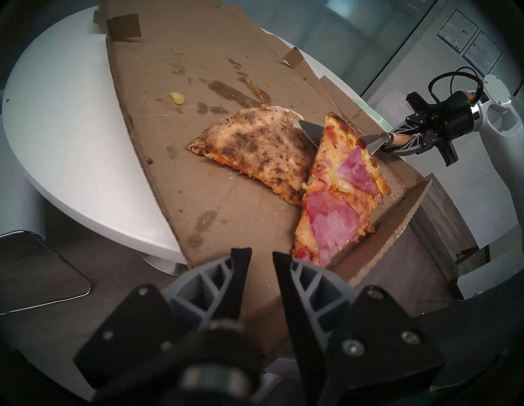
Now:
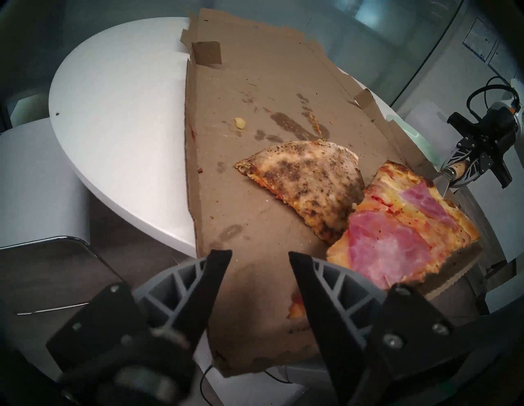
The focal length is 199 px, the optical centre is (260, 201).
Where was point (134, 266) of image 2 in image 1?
[98, 262]
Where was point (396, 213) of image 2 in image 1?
moved
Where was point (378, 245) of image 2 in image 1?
[328, 219]
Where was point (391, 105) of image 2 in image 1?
[361, 94]
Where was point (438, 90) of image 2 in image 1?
[408, 81]
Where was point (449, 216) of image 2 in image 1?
moved
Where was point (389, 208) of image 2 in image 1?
moved
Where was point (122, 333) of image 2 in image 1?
on the gripper
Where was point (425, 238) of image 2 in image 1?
moved
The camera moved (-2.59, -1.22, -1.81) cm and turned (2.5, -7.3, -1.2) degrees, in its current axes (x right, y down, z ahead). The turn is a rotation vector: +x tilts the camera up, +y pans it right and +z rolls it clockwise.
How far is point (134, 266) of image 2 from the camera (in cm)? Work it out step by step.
Same point in image 1: (98, 262)
Lens distortion: too large to triangulate
Depth by eye ≈ 76.0 cm
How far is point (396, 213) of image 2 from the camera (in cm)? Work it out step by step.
Same point in image 1: it moved, so can't triangulate
Depth by eye ≈ 14.9 cm
